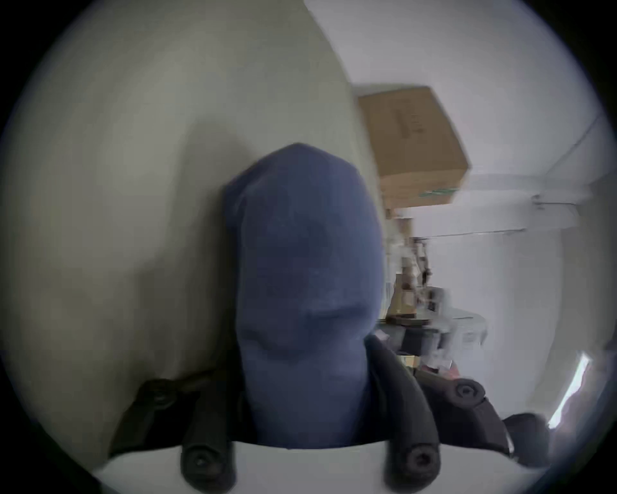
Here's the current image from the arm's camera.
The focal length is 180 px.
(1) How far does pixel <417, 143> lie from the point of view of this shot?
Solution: 68.7 centimetres
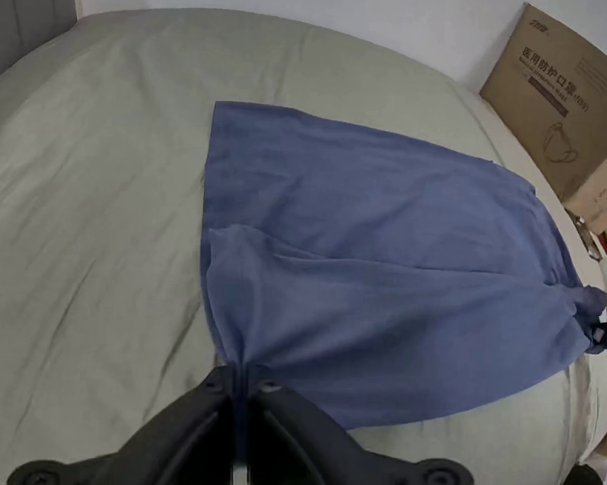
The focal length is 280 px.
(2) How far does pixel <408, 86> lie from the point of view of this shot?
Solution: 58.3 centimetres
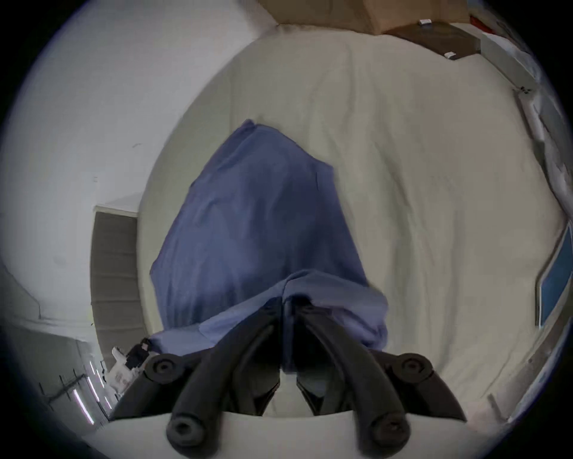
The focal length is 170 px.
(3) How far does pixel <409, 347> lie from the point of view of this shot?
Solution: 11.1 centimetres
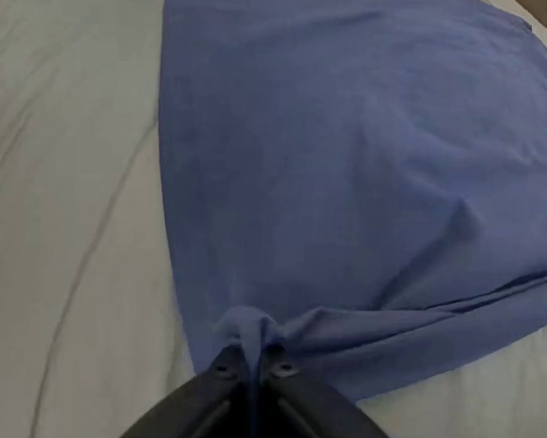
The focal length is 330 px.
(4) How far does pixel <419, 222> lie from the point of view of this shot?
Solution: 17.7 centimetres
